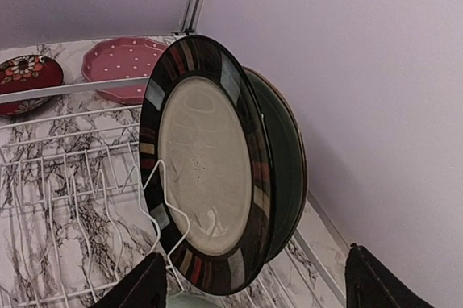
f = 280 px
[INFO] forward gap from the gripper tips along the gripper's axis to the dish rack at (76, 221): 0.131 meters
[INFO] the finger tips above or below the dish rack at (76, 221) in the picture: below
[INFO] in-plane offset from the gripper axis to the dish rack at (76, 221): 0.203 meters left, 0.127 meters down
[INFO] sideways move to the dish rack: 0.203 meters left
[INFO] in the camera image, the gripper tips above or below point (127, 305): above
